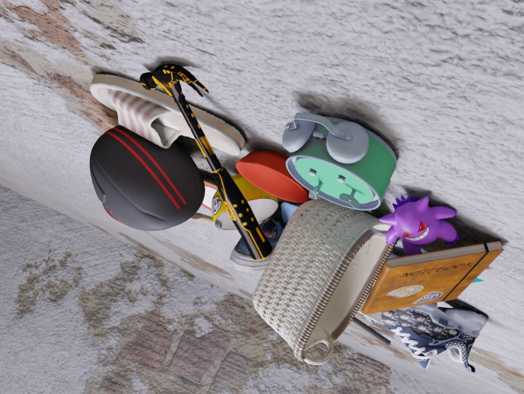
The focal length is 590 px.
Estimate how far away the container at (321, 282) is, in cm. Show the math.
Edges: (371, 215), (296, 357)
Real size parallel to the image plane ≈ 24.9 cm
Size in pixels = √((371 - 296)² + (357 - 215)²) = 161 px
Distance from the camera = focal length · real size / size in pixels = 590 · 24.9 / 161 = 91.2 cm
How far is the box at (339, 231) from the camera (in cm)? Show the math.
Edges: (279, 238), (392, 247)
Real size parallel to the image plane ≈ 19.5 cm
Size in pixels = √((392 - 279)² + (247 - 238)²) = 113 px
Distance from the camera = focal length · real size / size in pixels = 590 · 19.5 / 113 = 101.8 cm
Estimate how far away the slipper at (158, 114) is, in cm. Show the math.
Edges: (90, 88), (241, 153)
Real size parallel to the image plane ≈ 24.8 cm
Size in pixels = √((241 - 90)² + (153 - 88)²) = 164 px
Distance from the camera = focal length · real size / size in pixels = 590 · 24.8 / 164 = 89.2 cm
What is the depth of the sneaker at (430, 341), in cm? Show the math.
Edges: (375, 314), (485, 324)
Real size parallel to the image plane ≈ 22.0 cm
Size in pixels = √((485 - 375)² + (324 - 314)²) = 110 px
Distance from the camera = focal length · real size / size in pixels = 590 · 22.0 / 110 = 118.0 cm
